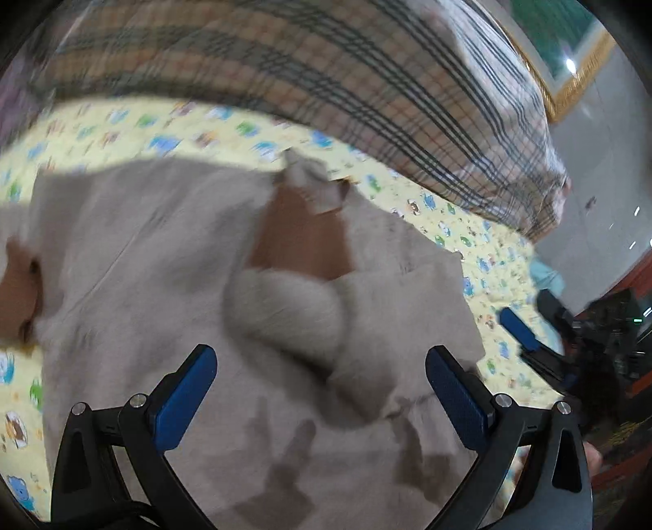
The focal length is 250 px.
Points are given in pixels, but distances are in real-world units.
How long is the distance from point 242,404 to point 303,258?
0.363 feet

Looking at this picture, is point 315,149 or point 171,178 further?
point 315,149

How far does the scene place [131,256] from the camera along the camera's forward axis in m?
0.148

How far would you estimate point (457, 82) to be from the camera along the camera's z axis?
0.801 feet

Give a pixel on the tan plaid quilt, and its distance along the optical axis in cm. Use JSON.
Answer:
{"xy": [326, 69], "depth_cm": 24.3}

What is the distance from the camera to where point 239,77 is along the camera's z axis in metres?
0.235

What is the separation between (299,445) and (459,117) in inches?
18.21

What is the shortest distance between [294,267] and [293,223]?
0.117ft

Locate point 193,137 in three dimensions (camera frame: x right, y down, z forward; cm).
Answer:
(-14.1, -15.1, 22.3)

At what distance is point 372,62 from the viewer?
0.235 metres

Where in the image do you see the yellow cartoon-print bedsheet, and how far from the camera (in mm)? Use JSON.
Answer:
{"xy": [135, 126], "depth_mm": 192}

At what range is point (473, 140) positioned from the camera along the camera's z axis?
1.090 ft

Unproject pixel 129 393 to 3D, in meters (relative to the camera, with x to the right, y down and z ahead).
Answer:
(-0.124, 0.078, 0.114)

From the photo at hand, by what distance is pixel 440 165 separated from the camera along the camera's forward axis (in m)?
0.381

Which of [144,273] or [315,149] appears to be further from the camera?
[315,149]

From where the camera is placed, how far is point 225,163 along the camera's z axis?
0.223m

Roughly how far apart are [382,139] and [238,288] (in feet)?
1.043

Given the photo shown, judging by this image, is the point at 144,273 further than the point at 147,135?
No

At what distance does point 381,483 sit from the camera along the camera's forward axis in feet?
0.508
